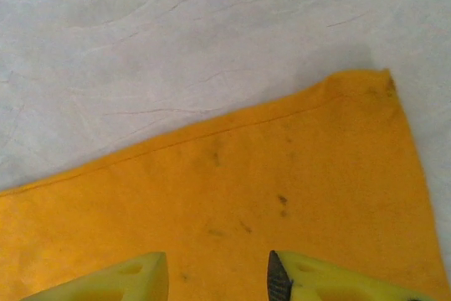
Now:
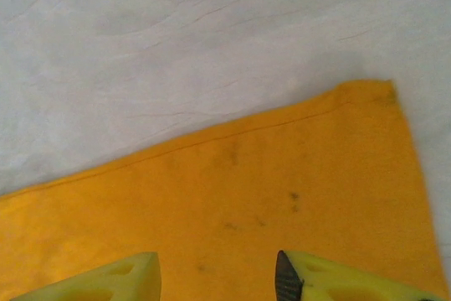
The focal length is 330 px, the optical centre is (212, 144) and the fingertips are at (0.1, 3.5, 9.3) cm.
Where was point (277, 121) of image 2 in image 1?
[262, 117]
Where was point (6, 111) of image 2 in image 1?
out of view
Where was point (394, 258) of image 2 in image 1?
[394, 268]
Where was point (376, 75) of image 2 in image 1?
[372, 65]
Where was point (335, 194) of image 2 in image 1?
[328, 198]
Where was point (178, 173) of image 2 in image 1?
[158, 174]
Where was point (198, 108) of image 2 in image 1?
[178, 104]
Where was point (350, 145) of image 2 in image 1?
[343, 143]
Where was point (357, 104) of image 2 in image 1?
[351, 97]
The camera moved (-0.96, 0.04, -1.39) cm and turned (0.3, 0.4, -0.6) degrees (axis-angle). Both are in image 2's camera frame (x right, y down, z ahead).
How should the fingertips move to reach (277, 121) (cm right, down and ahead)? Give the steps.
Match in image 1: (262, 117)
Lens distortion: small
Without the rotation = (262, 117) rotated by (-0.3, -0.4, 0.6) degrees = (260, 119)
Disparity in x = 260 − 277 = -17 px
Pixels from centre = 260 − 212 = 48 px
Depth = (focal length × move right − pixels from centre × move ahead) ÷ disparity = (330 × (-0.96) − 48 × (-1.39)) ÷ (-17) = (-316.8 − (-66.72)) ÷ (-17) = -250.08 ÷ (-17) = 14.7 cm
Right of the camera = (x − centre x) × depth ÷ focal length = (277 − 212) × 14.7 ÷ 330 = 2.9 cm
Down from the camera = (y − centre y) × depth ÷ focal length = (121 − 144) × 14.7 ÷ 330 = -1.0 cm
From the fingertips = (right, down, depth) − fingertips = (2.9, -1.0, 14.7) − (0.1, 3.5, 9.3) = (2.8, -4.5, 5.4) cm
Would closing now pinch that exact spot? no
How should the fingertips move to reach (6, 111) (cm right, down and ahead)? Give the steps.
Match in image 1: out of view, so can't triangulate
Estimated depth ≈ 20.7 cm
Right of the camera ≈ -13.1 cm
Down from the camera ≈ -2.1 cm
From the fingertips = (right, down, depth) − fingertips = (-13.1, -2.1, 20.7) − (0.1, 3.5, 9.3) = (-13.2, -5.6, 11.4) cm
Would closing now pinch that exact spot? no
